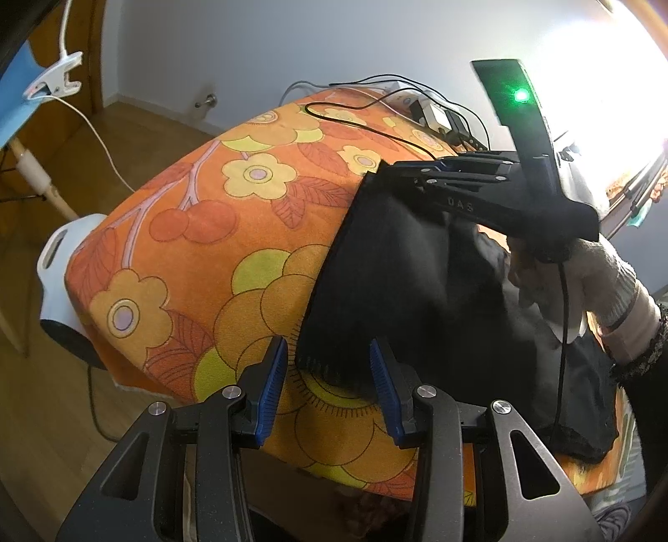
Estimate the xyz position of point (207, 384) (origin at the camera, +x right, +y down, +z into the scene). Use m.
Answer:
(-0.061, 0.054, 0.110)

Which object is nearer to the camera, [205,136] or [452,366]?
[452,366]

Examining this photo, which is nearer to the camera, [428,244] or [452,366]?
[452,366]

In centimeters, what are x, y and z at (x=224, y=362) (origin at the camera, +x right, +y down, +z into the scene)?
(-5.3, 4.4, 11.9)

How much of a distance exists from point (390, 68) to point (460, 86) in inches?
6.15

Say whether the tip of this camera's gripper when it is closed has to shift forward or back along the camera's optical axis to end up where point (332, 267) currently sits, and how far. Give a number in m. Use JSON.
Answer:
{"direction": "forward", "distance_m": 0.029}

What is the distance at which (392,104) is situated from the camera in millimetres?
408

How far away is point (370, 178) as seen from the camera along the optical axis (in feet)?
0.708

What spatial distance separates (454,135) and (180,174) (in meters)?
0.443

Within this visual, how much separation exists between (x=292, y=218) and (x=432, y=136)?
1.203 feet

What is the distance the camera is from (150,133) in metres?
0.649

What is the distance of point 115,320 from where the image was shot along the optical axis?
0.352 feet

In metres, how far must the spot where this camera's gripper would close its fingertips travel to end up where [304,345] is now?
0.013

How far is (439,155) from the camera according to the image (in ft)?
1.131

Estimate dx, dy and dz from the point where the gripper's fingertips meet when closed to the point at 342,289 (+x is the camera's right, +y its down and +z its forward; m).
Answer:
(0.008, -0.027, 0.022)

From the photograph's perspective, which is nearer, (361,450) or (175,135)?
(361,450)

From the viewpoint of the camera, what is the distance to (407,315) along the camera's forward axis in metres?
0.152

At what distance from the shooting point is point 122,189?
20.53 inches

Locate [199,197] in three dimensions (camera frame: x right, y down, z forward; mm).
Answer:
(-98, -60, 170)

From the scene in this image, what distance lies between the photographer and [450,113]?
0.379 m

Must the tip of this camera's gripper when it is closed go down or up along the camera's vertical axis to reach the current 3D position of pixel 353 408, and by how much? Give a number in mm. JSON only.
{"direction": "down", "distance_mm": 36}

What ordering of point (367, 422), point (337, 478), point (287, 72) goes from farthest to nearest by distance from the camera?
1. point (287, 72)
2. point (367, 422)
3. point (337, 478)

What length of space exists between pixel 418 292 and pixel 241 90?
75.1cm

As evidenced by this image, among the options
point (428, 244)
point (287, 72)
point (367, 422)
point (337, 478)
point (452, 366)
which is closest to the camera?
point (337, 478)

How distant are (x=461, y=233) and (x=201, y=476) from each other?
238 mm

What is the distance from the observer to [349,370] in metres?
0.130

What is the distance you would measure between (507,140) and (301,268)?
0.569 m
